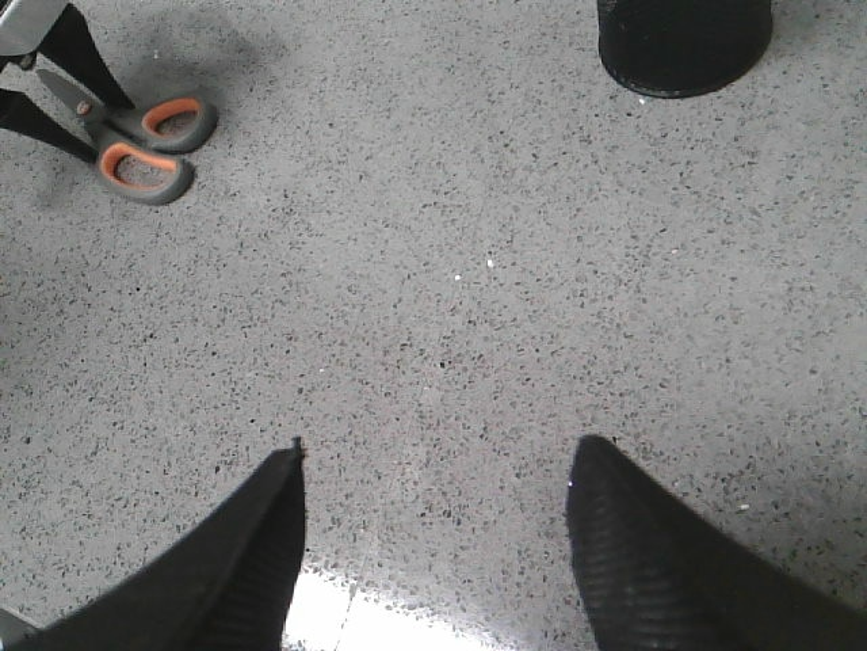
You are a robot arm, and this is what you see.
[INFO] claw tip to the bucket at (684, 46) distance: 11.2in.
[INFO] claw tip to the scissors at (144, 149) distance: 14.9in.
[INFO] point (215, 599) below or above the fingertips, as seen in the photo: Below.
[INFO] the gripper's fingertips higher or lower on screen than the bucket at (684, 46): Lower.
